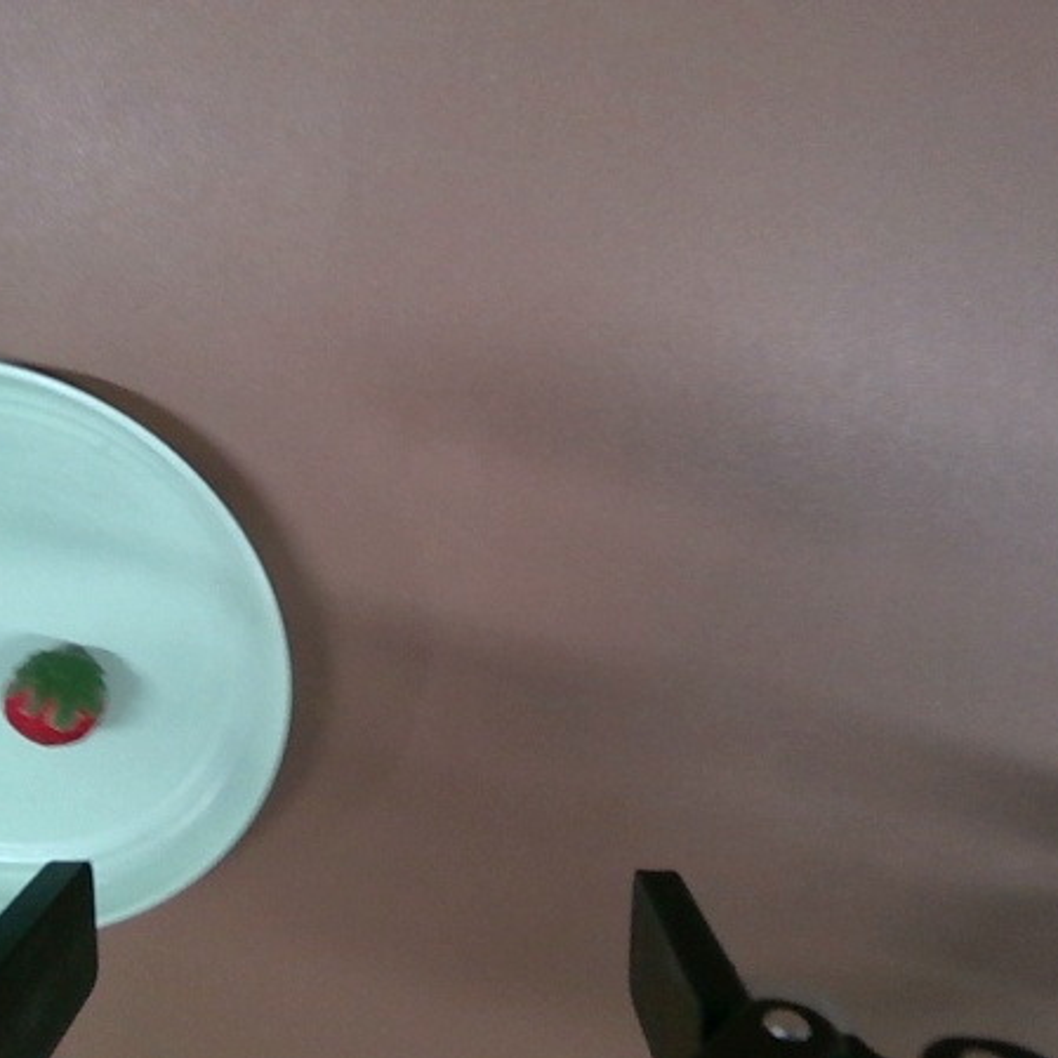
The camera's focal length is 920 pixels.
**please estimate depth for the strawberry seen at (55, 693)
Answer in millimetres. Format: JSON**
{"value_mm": 282}

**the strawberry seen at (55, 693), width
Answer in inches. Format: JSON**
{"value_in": 1.1}

